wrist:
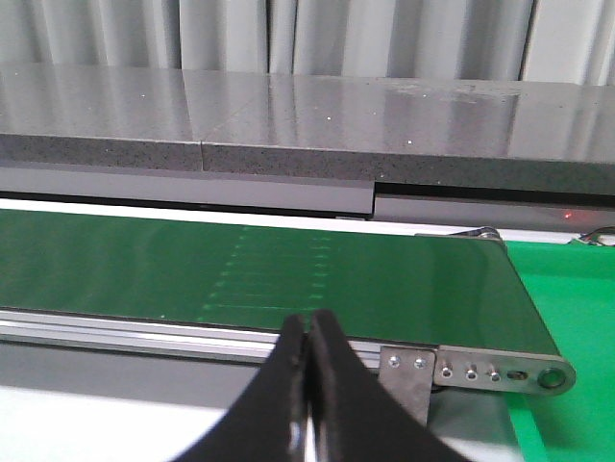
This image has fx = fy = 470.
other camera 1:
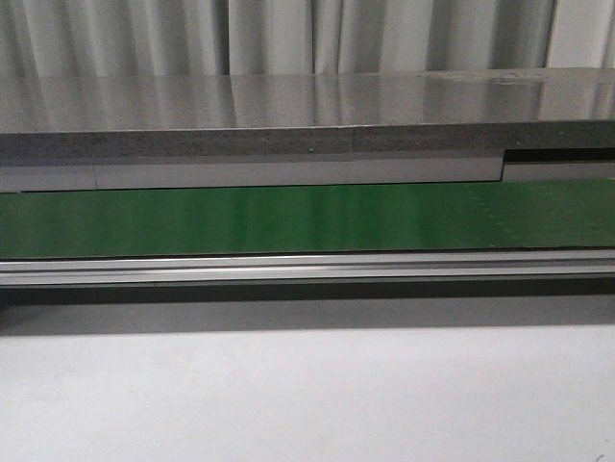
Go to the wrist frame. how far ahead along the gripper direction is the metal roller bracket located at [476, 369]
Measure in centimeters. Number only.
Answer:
14.4
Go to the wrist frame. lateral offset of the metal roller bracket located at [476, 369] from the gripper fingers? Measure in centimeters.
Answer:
10.1 to the right
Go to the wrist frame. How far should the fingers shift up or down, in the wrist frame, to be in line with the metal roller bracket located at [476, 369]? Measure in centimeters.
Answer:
11.7 down
